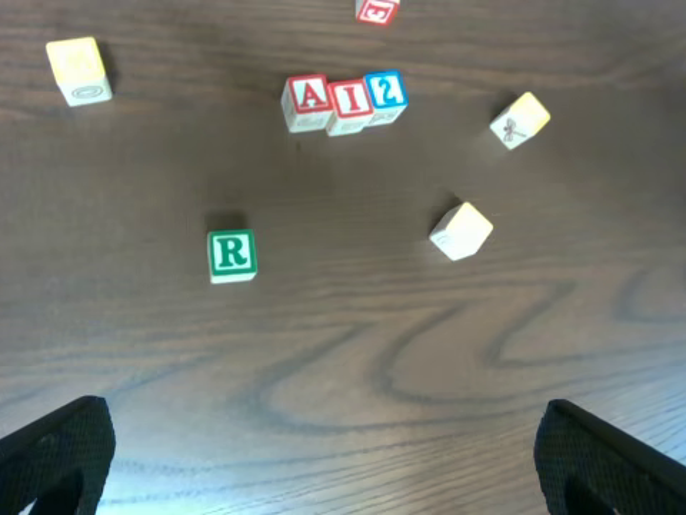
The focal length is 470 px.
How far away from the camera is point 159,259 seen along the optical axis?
313 millimetres

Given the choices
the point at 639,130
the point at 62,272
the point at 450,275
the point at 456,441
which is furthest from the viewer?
the point at 639,130

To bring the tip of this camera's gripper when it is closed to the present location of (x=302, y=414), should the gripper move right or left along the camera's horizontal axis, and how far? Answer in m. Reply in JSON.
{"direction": "left", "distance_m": 0.023}

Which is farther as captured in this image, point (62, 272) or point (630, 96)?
point (630, 96)

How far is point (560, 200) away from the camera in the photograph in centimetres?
42.4

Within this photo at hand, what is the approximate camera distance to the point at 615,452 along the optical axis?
0.073 metres

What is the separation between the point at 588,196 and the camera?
434mm

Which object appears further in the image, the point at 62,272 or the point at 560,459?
the point at 62,272

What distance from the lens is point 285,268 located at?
0.338 metres

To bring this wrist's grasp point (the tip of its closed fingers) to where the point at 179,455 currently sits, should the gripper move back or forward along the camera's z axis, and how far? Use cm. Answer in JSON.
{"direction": "forward", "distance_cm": 19.9}

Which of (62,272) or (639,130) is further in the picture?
(639,130)

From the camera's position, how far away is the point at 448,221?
35.6cm

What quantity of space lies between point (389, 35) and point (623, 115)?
250mm

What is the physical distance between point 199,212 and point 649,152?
1.420 feet

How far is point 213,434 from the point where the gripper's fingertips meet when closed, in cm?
23.8

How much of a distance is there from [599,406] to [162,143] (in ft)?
1.333

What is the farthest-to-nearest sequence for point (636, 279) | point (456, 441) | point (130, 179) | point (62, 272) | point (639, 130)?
point (639, 130)
point (636, 279)
point (456, 441)
point (130, 179)
point (62, 272)

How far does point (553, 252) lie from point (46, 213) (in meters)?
0.396

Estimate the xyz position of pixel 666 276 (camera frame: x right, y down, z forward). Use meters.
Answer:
(0.300, 0.018, 0.442)

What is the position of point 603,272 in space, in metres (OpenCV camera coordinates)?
(0.231, 0.013, 0.422)

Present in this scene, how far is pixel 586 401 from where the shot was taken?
0.391 m

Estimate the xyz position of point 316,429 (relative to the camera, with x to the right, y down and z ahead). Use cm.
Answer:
(-1.9, 12.0, 32.3)

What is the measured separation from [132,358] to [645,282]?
1.436 ft

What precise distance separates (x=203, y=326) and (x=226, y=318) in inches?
0.64

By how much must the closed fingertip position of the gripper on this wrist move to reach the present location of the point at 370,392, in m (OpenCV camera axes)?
(0.025, 0.064, 0.244)

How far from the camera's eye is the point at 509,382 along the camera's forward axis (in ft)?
1.227

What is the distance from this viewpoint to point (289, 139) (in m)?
0.358
